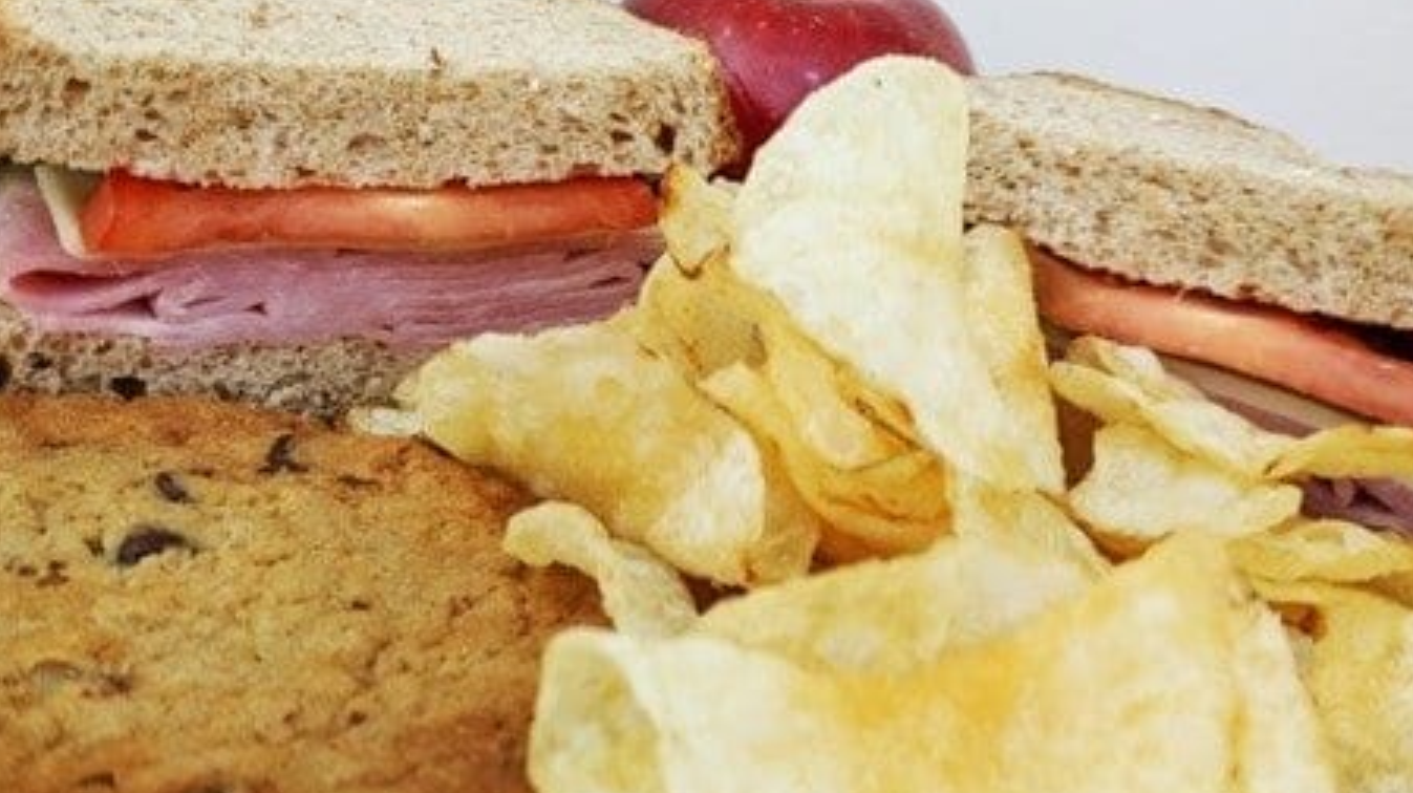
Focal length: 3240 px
Now find how far the sliced tomato at (357, 215) is from the sandwich at (262, 162).
14 millimetres
distance camera point (86, 624)
335 millimetres
How far is the whole wheat bread slice at (291, 67) from me, looking through this camera?
414 millimetres
Which one is deeper in the image, the potato chip at (973, 785) or the sandwich at (262, 162)?
the sandwich
Distance to point (316, 284) exceeds distance to point (838, 438) by how much?
75 millimetres
What distance is there between the whole wheat bread slice at (291, 67) and the potato chip at (973, 785)?
160 millimetres
Give an estimate of the distance between point (838, 438) and the ham slice at (306, 287).
103 millimetres
Estimate the true distance between point (86, 624) and point (146, 265).
94 millimetres
